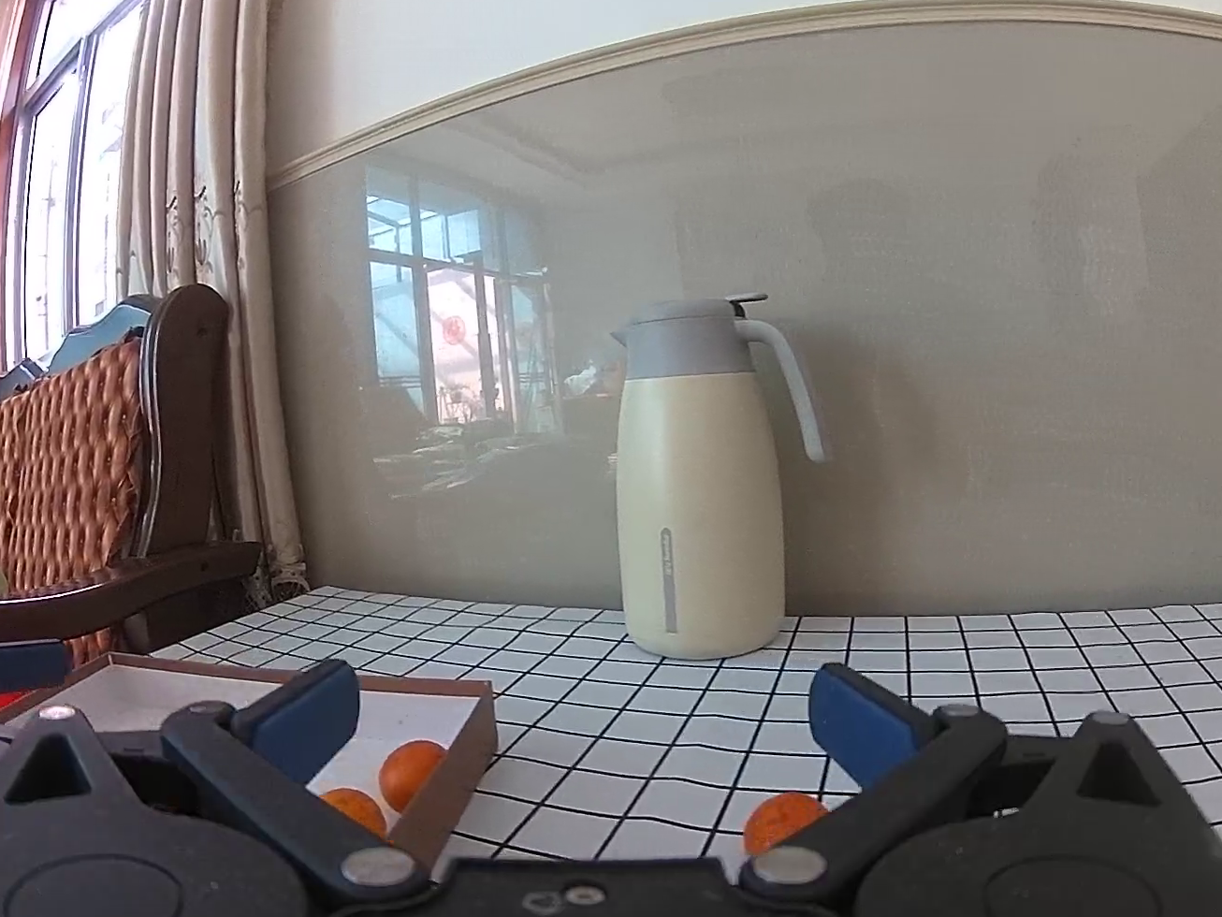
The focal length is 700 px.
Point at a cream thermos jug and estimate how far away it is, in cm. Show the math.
Position in the image: (699, 477)
Opposite edges: (717, 299), (723, 656)
Size in the image = √((723 − 717)² + (656 − 299)²) = 357 px
Physical size ≈ 26.8 cm
Depth = focal length × physical size / size in the image = 700 × 26.8 / 357 = 52.5 cm
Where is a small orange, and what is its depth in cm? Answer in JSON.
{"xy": [782, 815], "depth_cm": 26.3}
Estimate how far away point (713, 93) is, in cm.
57.6
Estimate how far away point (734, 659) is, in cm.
52.1
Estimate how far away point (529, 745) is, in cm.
41.6
